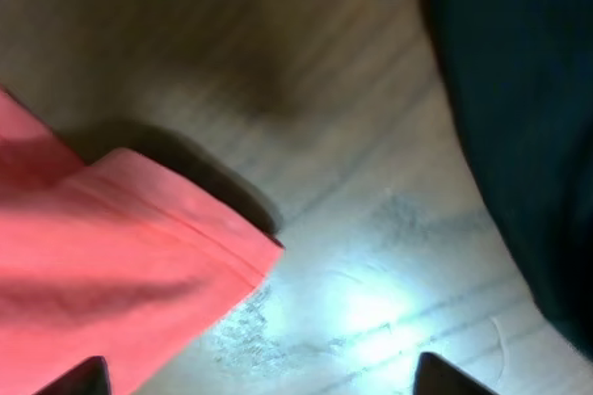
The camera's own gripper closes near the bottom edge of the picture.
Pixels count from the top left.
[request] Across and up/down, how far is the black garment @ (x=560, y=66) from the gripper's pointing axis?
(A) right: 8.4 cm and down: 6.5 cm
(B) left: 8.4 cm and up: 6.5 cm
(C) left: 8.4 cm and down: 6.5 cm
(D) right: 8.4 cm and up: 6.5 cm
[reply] D
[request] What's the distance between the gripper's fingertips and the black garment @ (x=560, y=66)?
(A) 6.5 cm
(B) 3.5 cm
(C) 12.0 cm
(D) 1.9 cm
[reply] C
